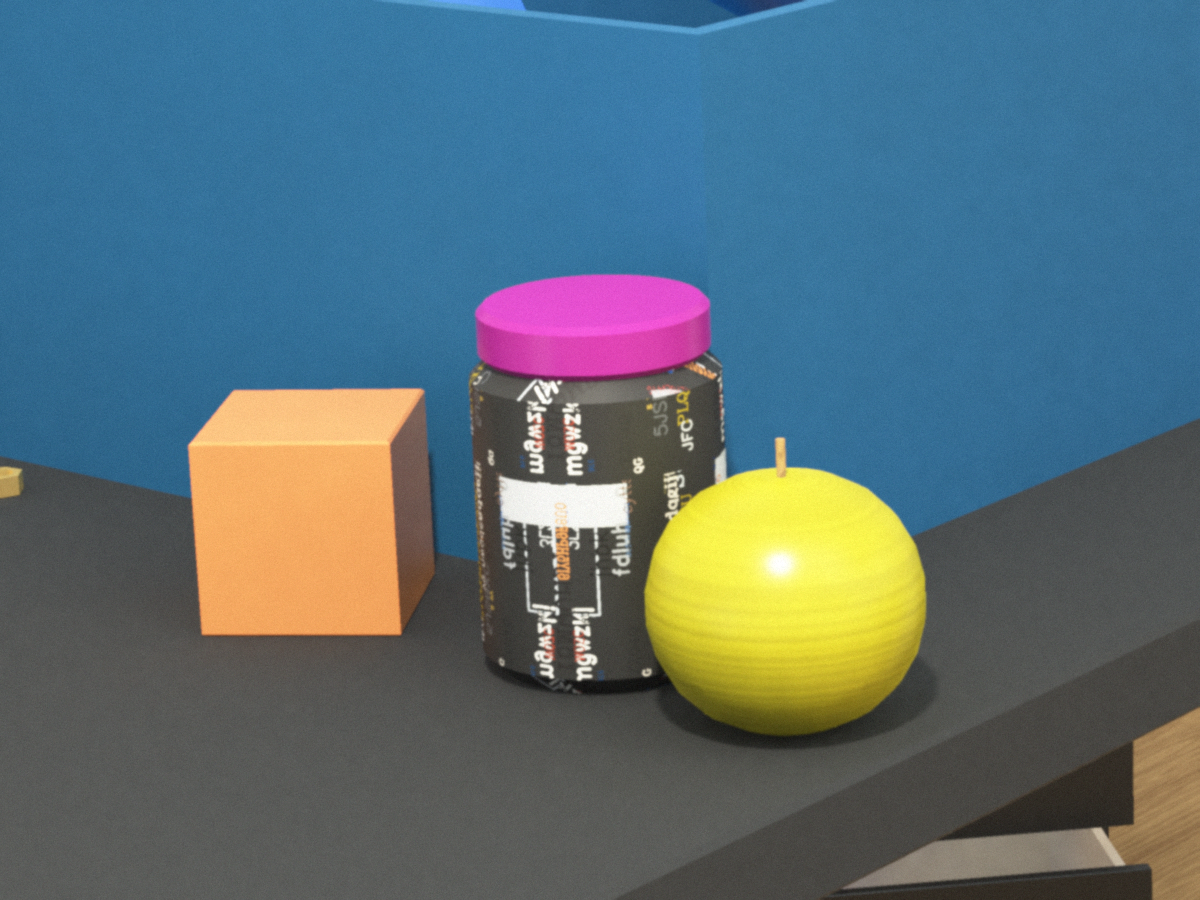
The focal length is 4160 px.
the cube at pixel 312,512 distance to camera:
119 centimeters
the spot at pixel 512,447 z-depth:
113 centimeters
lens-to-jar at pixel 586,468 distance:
112 centimeters
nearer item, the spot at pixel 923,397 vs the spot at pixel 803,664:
the spot at pixel 803,664
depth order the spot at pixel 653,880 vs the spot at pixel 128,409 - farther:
the spot at pixel 128,409
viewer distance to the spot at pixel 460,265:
124 centimeters
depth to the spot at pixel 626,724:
112 centimeters
